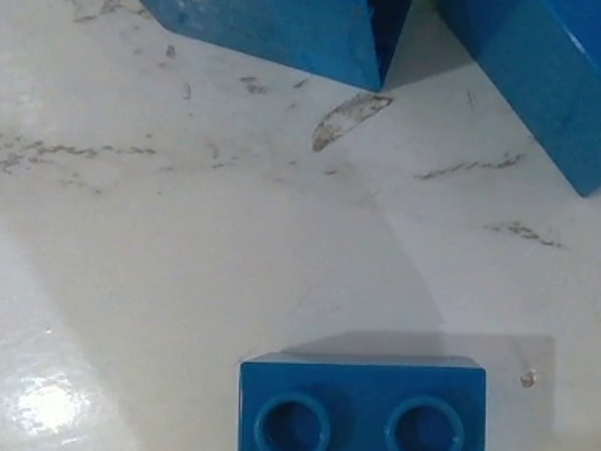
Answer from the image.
Input: Is it the spot at pixel 307,397 or the spot at pixel 43,353 that's farther from the camera?
Output: The spot at pixel 43,353.
Input: The spot at pixel 290,274 is how far from the camera?
Output: 10.5 centimeters.
Input: If I'm looking through this camera, how far away is the spot at pixel 511,186?
Output: 10.0 centimeters.
Input: Can you tell how far the spot at pixel 399,132 is from the camera?
Output: 10.4 centimeters.
Input: What's the z-distance of the spot at pixel 68,409 from the camera?
Output: 10.8 centimeters.
